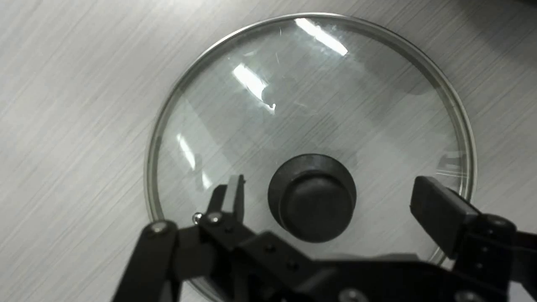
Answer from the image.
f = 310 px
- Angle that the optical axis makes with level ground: 78°
